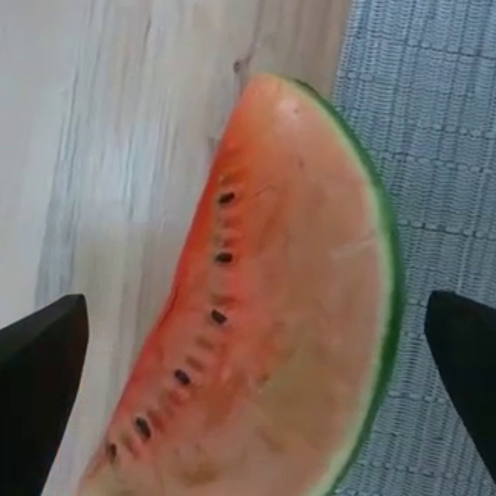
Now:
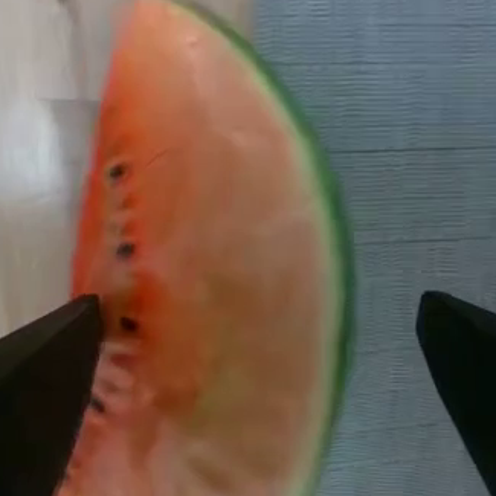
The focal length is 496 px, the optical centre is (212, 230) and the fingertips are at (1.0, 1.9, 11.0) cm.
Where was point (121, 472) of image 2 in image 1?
[196, 435]
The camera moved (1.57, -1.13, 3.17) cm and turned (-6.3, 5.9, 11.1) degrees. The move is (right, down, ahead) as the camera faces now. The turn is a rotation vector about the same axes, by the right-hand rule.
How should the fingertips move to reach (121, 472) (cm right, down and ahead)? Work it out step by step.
In image 1: (196, 435)
Lens distortion: small
Without the rotation = (196, 435) rotated by (6.3, -5.9, -11.1) degrees = (180, 379)
Shift in y = 379 - 472 = -93 px
Pixels from centre = 379 - 230 = 149 px
Depth = (focal length · move down - pixels from centre · move ahead) / shift = (496 · (-1.13) - 149 · 3.17) / (-93) = (-560.48 - 472.33) / (-93) = -1032.81 / (-93) = 11.1 cm
Right of the camera = (x - centre x) · depth / focal length = (121 - 212) · 11.1 / 496 = -2.0 cm
Down from the camera = (y - centre y) · depth / focal length = (472 - 230) · 11.1 / 496 = 5.4 cm
Offset = (right, down, depth) - fingertips = (-2.0, 5.4, 11.1) - (1.0, 1.9, 11.0) = (-3.0, 3.5, 0.1) cm
If I closed now, would that point be between the fingertips? no
